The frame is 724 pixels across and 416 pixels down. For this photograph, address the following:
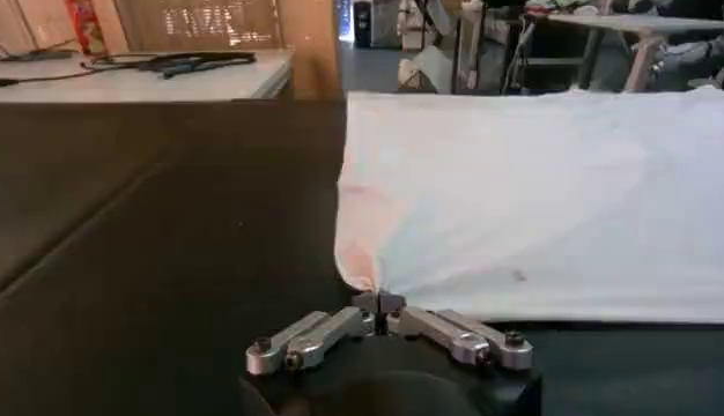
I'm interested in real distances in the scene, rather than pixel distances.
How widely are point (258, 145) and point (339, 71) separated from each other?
675 millimetres

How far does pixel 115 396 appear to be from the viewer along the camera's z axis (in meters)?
0.179

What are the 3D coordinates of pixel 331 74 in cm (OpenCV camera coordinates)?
(-8.5, -37.1, 106.6)

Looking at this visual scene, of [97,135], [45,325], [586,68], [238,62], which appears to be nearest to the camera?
[45,325]

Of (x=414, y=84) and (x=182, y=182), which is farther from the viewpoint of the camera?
(x=414, y=84)

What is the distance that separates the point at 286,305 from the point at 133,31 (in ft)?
4.537

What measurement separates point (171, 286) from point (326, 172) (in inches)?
7.44

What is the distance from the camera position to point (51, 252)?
279mm

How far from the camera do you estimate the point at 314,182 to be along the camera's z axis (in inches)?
14.64

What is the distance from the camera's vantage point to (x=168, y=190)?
362 millimetres

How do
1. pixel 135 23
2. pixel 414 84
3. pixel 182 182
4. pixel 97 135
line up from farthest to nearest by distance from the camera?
pixel 414 84, pixel 135 23, pixel 97 135, pixel 182 182

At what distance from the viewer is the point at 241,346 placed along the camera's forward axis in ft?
0.669

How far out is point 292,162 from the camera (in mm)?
414

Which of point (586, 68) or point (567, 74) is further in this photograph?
point (567, 74)

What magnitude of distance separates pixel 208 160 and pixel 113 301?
22.1 cm

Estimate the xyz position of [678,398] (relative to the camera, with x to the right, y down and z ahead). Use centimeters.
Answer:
(15.2, 9.2, 18.2)

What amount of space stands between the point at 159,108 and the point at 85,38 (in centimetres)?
71.4

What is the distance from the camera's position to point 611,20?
5.458ft

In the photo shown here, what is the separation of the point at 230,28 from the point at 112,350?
1261 mm

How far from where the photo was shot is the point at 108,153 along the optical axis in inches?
17.63

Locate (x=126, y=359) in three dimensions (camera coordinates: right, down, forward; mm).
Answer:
(-123, 79, 196)

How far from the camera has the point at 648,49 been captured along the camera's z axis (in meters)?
1.525

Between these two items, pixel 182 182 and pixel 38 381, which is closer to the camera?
pixel 38 381
